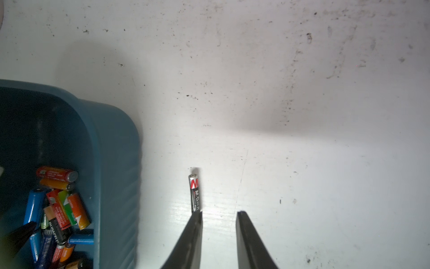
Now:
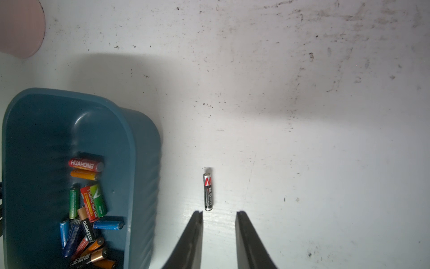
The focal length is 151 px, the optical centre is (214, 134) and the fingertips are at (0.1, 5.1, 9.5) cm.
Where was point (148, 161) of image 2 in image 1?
[123, 162]
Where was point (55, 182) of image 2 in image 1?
[20, 189]
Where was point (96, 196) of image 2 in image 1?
[66, 203]
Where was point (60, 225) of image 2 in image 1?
[29, 237]
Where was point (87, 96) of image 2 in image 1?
[39, 87]
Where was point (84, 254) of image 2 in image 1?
[57, 267]
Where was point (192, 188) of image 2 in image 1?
[177, 191]
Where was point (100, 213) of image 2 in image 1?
[72, 220]
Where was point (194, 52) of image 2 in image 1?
[174, 35]
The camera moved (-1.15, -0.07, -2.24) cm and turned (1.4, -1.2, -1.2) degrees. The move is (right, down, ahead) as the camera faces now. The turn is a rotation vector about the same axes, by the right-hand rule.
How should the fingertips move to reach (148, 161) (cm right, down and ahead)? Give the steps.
Match in image 1: (123, 162)
Lens distortion: small
Without the rotation = (123, 162) rotated by (-1.4, 1.2, 1.2) degrees = (126, 164)
Parallax in x = 126 - 148 = -22 px
Pixels from centre = 126 - 214 = -88 px
Depth = (focal length · move right - pixels from centre · move ahead) / parallax = (151 · (-1.15) - (-88) · (-2.24)) / (-22) = (-173.65 - 197.12) / (-22) = -370.77 / (-22) = 16.9 cm
Right of the camera = (x - centre x) · depth / focal length = (148 - 214) · 16.9 / 151 = -7.4 cm
Down from the camera = (y - centre y) · depth / focal length = (161 - 134) · 16.9 / 151 = 3.0 cm
From the fingertips = (right, down, depth) - fingertips = (-7.4, 3.0, 16.9) - (0.1, 5.1, 9.5) = (-7.5, -2.1, 7.4) cm
Would the fingertips close on that exact spot? no
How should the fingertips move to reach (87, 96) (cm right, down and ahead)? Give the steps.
Match in image 1: (39, 87)
Lens distortion: small
Without the rotation = (39, 87) rotated by (-1.4, 1.2, 1.2) degrees = (48, 89)
Parallax in x = 48 - 87 = -39 px
Pixels from centre = 48 - 214 = -166 px
Depth = (focal length · move right - pixels from centre · move ahead) / parallax = (151 · (-1.15) - (-166) · (-2.24)) / (-39) = (-173.65 - 371.84) / (-39) = -545.49 / (-39) = 14.0 cm
Right of the camera ≈ -11.9 cm
Down from the camera ≈ -3.2 cm
From the fingertips = (right, down, depth) - fingertips = (-11.9, -3.2, 14.0) - (0.1, 5.1, 9.5) = (-12.0, -8.3, 4.5) cm
Would the fingertips close on that exact spot? no
